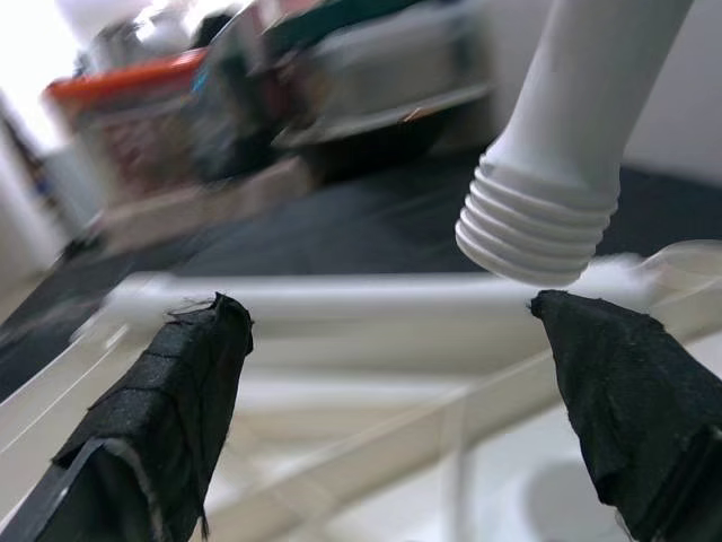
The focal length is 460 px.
Measured from the camera, the spot at (x=146, y=167) is 97.0 cm away.
The distance separating the spot at (x=146, y=167) and the spot at (x=346, y=497) is roughly 94.5 cm.
The spot at (x=346, y=497) lies at roughly 21.1 cm from the camera.
Of the spot at (x=465, y=491) and the spot at (x=212, y=120), the one nearer the lens is the spot at (x=465, y=491).
The range from the camera to the spot at (x=200, y=477) is 7.6 cm.
As the crow flies, the spot at (x=694, y=391) to the spot at (x=651, y=329) is 1.4 cm.
By my estimate, the spot at (x=694, y=391) is 6.3 cm from the camera.
The distance between the lens and the spot at (x=651, y=329) is 7.5 cm.
